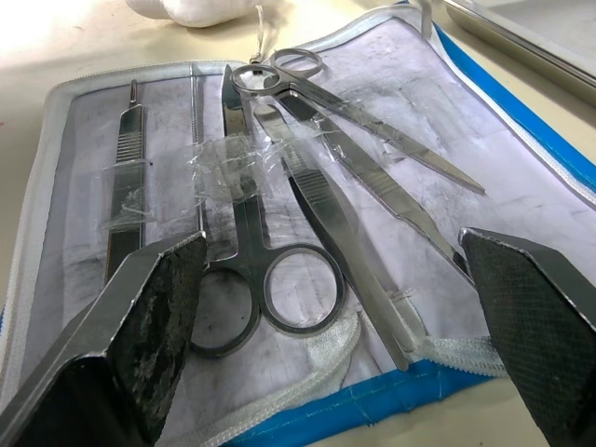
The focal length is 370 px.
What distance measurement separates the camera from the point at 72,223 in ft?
0.372

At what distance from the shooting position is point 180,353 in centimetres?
8.1

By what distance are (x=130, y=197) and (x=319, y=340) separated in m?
0.077

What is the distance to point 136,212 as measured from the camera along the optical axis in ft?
0.376

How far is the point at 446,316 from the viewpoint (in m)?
0.088

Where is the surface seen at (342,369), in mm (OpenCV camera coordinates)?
(10, 33, 81)

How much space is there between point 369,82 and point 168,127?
8.4cm

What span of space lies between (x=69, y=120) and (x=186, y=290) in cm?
11.4

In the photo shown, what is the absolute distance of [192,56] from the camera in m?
0.187

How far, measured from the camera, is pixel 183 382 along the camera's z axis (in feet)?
0.270

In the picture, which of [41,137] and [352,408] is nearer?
[352,408]

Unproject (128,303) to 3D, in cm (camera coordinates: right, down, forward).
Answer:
(-2.8, 1.4, 6.1)

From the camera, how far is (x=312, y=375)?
8.1 centimetres

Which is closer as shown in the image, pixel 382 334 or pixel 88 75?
pixel 382 334

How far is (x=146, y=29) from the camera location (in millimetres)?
217

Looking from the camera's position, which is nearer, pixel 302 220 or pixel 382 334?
pixel 382 334

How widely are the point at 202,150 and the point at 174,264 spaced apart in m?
0.061

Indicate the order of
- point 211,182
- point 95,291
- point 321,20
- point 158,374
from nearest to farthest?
point 158,374, point 95,291, point 211,182, point 321,20

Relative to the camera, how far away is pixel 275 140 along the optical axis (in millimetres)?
131

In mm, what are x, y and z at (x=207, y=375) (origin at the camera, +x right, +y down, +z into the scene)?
(-21, 35, 83)

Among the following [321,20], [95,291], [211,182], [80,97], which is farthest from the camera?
[321,20]

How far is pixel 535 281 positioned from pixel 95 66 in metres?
0.213
